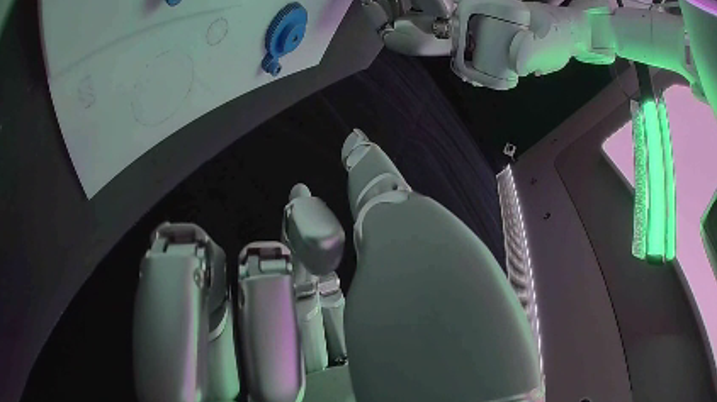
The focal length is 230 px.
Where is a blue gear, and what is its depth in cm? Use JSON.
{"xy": [286, 31], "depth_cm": 21.9}
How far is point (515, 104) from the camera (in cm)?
239.9
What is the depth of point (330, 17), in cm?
30.1
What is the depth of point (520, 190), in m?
2.45
